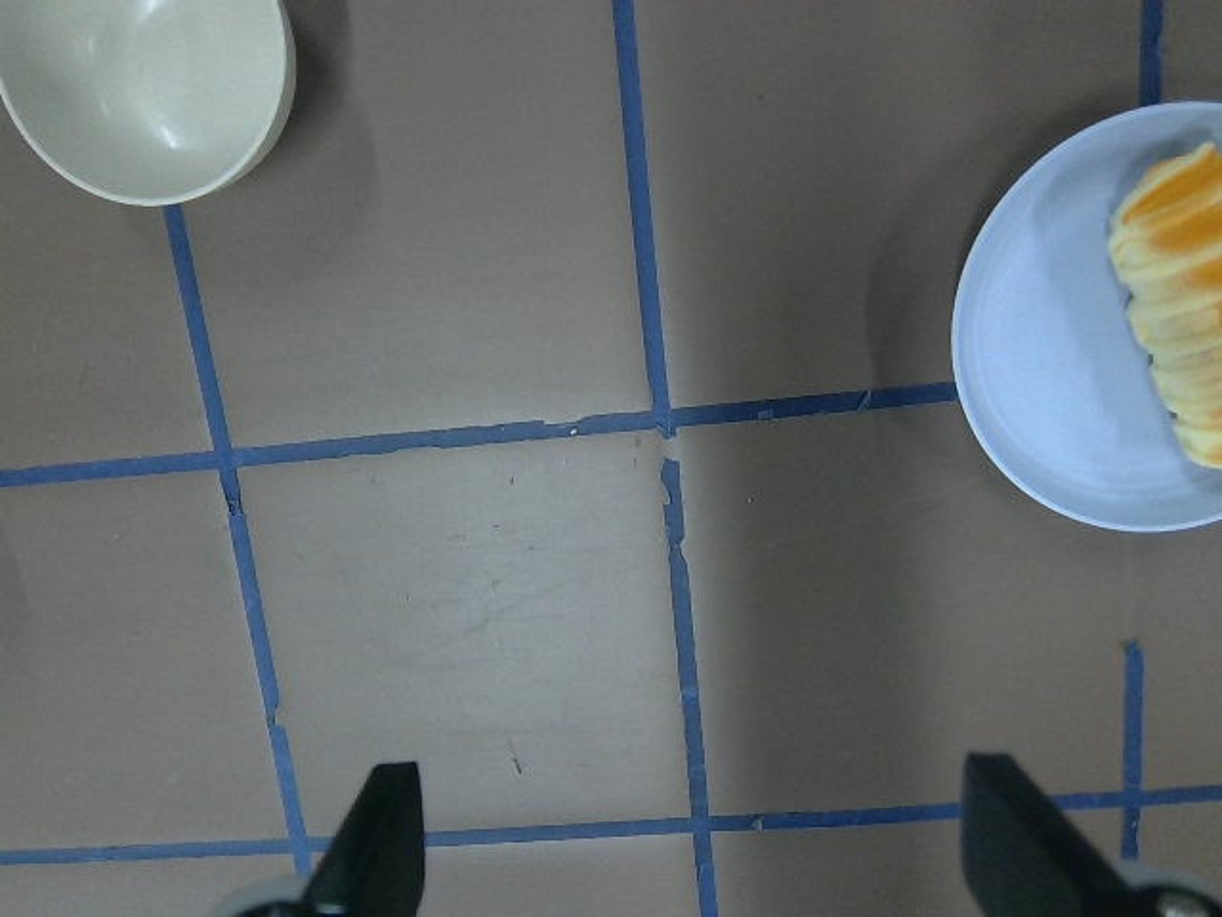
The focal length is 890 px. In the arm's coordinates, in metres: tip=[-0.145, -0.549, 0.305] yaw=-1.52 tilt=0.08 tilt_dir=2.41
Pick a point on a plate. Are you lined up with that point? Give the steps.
Plate: at (1049, 363)
Where the gripper would land: (675, 471)
Error right in the image ≈ 0.188 m
Error up in the image ≈ 0.053 m
Image right, in the arm's axes = (cos(yaw), sin(yaw)) = (cos(-1.52), sin(-1.52)) = (0.051, -0.999)
Image up, in the arm's axes = (-sin(yaw), cos(yaw)) = (0.999, 0.051)
Move = error right · image right + error up · image up = 0.188 · (0.051, -0.999) + 0.053 · (0.999, 0.051) = (0.063, -0.185) m
Target = tip + move = (-0.145, -0.549) + (0.063, -0.185) = (-0.082, -0.734) m
Distance to move = √(0.063² + (-0.185)²) = 0.195 m
Lined up (within 0.02 m)? 0.195 ≥ 0.02, so no
